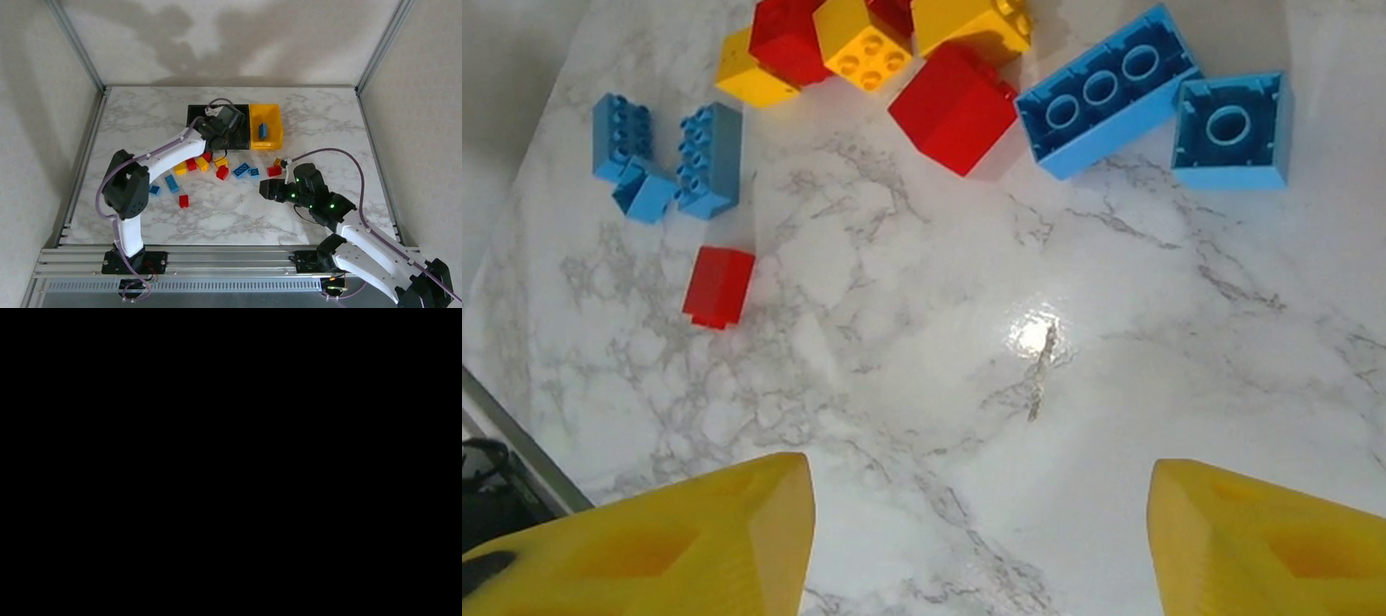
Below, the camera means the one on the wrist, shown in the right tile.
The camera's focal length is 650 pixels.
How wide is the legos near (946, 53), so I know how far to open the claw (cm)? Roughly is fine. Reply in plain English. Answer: The estimated width of the legos near (946, 53) is 4 cm.
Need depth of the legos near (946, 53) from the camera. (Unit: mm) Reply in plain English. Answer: The legos near (946, 53) lies at roughly 266 mm from the camera.
